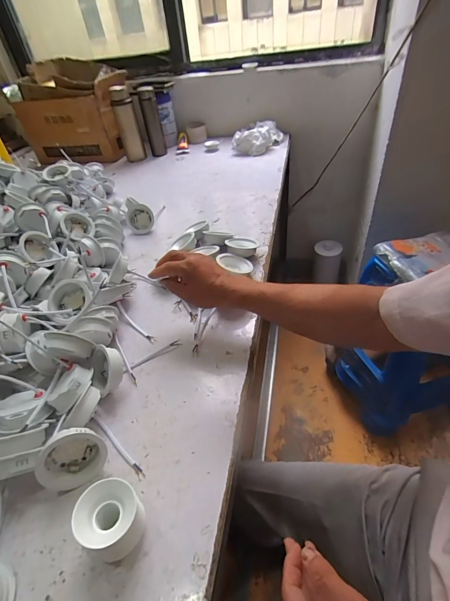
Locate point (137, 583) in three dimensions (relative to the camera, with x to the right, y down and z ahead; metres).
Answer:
(-0.083, 0.268, 0.300)

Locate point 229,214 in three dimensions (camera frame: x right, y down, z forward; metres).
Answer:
(0.012, -0.225, 0.828)

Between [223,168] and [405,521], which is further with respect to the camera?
[223,168]

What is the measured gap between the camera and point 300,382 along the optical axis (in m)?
1.27

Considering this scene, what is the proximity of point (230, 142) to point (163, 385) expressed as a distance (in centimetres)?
111.3

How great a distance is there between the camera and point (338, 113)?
123.8cm

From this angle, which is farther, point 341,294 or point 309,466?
point 309,466

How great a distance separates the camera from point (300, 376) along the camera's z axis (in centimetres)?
129.6

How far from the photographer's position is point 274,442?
3.682ft

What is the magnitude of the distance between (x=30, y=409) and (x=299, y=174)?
4.333 ft

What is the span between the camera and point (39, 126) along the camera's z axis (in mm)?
1218

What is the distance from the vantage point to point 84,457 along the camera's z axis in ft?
1.25

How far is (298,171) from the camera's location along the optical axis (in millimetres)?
1372

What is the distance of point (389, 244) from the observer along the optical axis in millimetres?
921

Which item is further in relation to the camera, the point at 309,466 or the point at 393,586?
the point at 309,466

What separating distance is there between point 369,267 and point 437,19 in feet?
2.06

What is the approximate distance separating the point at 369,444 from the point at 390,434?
84 mm

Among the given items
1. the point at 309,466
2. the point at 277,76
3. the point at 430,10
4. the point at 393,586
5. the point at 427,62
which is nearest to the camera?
the point at 393,586

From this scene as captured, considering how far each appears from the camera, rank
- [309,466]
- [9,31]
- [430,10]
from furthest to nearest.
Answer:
[9,31], [430,10], [309,466]

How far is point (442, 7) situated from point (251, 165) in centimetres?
59.6

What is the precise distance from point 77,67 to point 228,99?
0.63 metres

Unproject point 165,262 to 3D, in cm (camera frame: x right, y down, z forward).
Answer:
(-8.9, -5.7, 47.1)

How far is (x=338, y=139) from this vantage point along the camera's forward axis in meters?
1.30
